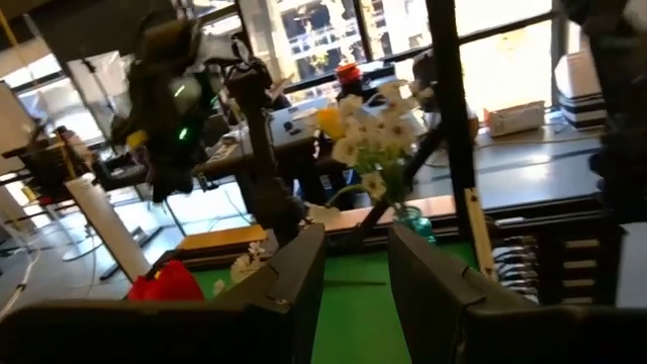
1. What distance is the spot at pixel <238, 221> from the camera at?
3.19 metres.
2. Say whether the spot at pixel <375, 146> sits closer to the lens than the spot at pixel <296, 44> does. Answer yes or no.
Yes.
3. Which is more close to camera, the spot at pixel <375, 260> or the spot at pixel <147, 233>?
The spot at pixel <375, 260>.
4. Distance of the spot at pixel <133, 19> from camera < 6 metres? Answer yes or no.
Yes.
